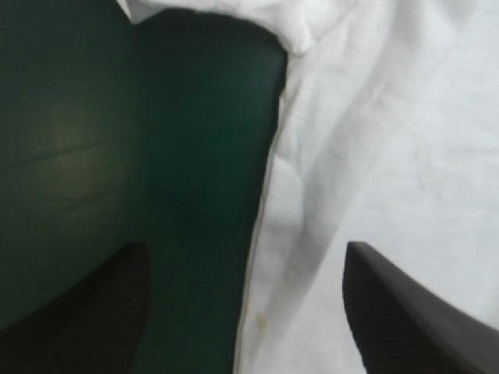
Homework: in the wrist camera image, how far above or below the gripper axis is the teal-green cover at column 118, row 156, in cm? 2.6 cm up
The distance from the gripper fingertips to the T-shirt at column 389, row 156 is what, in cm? 6.7 cm
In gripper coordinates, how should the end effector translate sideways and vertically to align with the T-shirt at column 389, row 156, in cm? 5.2 cm to the right, then 2.5 cm up
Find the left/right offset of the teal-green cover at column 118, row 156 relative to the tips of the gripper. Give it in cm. 4.8 cm to the left
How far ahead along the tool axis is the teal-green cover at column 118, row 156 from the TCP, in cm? 3.4 cm
